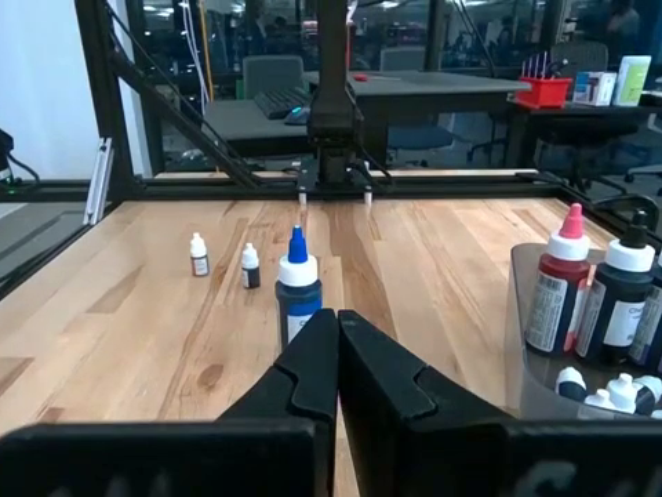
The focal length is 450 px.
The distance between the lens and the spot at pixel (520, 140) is 2.72 m.
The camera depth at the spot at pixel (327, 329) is 0.09 m.
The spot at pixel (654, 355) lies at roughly 0.34 m from the camera.
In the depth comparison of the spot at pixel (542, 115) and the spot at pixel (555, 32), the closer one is the spot at pixel (542, 115).
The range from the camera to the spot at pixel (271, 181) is 0.79 m.
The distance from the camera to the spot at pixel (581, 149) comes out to 3.29 m.
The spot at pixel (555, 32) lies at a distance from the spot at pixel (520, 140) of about 0.97 m.
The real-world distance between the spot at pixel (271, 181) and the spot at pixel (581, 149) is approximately 3.18 m.
